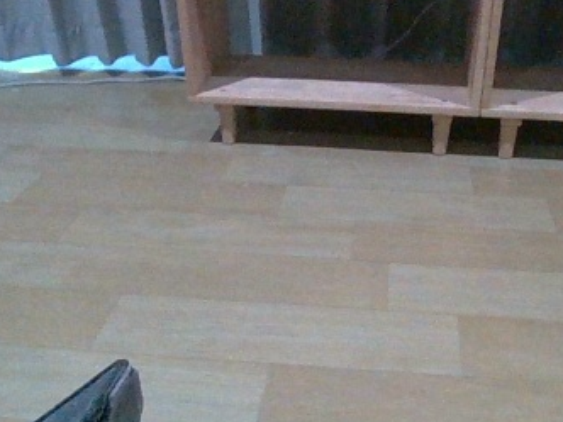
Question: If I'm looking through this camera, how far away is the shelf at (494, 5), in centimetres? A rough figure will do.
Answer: ~126cm

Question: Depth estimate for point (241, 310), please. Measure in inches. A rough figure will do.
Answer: ~37in

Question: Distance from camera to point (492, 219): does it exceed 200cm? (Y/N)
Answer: N

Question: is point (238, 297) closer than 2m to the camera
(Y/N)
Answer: Y

